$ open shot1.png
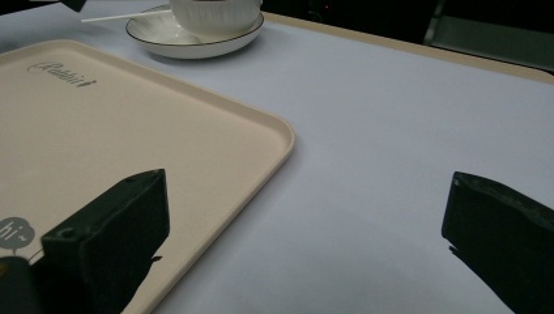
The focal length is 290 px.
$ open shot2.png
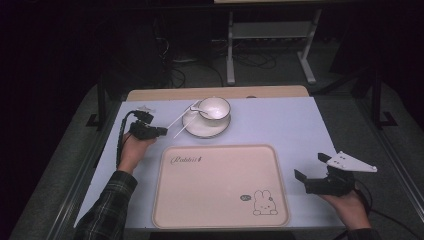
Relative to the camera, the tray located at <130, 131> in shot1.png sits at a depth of 0.25m.
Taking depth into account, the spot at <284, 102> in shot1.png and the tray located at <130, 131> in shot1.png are 0.15m apart.
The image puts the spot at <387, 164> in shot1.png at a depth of 0.23m.
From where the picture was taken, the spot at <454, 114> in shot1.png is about 0.27m away.
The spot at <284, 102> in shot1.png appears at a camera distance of 0.29m.
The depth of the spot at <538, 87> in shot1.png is 0.30m.
